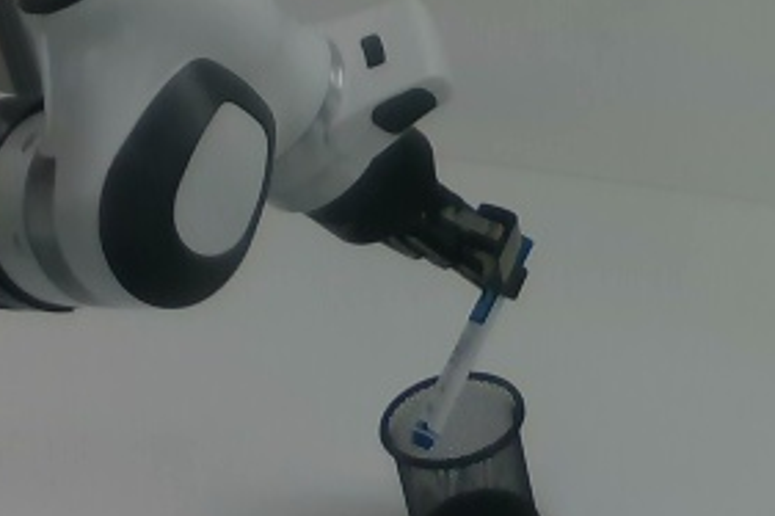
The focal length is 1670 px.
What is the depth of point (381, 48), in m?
0.838
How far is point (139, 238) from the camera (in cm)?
72.5
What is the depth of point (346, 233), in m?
0.895
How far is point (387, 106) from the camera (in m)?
0.829
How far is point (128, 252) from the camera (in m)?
0.726
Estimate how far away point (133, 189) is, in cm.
72.2
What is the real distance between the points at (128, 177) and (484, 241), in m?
0.239
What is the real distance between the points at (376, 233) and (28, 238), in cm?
20.3
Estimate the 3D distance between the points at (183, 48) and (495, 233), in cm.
22.3
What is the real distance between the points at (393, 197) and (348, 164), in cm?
4.4
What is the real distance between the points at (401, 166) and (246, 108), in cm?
13.3
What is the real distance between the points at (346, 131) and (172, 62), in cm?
10.8
